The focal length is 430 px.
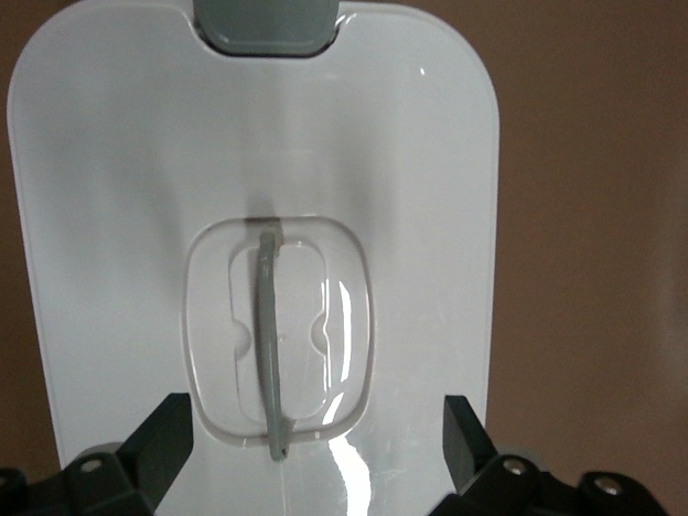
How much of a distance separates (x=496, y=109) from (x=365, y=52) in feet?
0.223

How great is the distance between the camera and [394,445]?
0.230 metres

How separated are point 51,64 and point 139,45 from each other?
0.035 m

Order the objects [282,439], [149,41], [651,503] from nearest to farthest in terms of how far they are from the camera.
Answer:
[651,503] → [149,41] → [282,439]

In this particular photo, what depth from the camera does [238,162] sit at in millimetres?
189

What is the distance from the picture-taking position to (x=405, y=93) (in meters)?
0.192

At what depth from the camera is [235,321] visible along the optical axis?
207 millimetres

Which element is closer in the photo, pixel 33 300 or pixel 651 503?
pixel 651 503

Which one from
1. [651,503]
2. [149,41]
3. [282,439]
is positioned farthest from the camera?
[282,439]

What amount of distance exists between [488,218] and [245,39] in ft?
0.457

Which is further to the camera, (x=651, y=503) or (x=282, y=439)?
(x=282, y=439)

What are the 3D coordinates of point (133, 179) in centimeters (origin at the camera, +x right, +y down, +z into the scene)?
(-9.1, -3.4, 18.4)

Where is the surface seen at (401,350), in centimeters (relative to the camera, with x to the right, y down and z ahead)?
(3.0, 4.7, 22.0)

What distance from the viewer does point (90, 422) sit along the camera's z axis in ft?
0.662

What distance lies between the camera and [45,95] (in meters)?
0.172

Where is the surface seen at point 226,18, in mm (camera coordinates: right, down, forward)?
(-48, -97, 173)

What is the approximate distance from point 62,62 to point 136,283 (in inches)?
3.73

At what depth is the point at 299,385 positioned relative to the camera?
21.7 centimetres

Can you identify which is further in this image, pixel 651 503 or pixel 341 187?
pixel 341 187

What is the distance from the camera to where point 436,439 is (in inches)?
9.29

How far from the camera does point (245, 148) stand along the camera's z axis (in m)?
0.188

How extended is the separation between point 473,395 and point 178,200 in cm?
18.6
